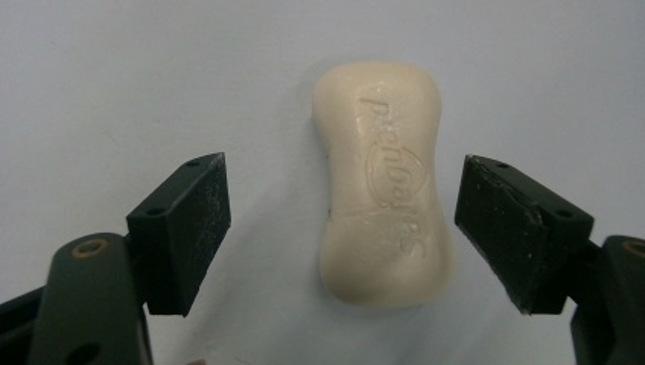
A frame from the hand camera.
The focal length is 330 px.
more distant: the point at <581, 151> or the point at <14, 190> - the point at <581, 151>
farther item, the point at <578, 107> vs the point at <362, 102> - the point at <578, 107>
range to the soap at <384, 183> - 117 millimeters
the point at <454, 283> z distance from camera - 144 millimeters
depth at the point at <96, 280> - 60 millimeters
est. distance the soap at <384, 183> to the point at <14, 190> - 150 millimeters
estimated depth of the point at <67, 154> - 139 millimeters
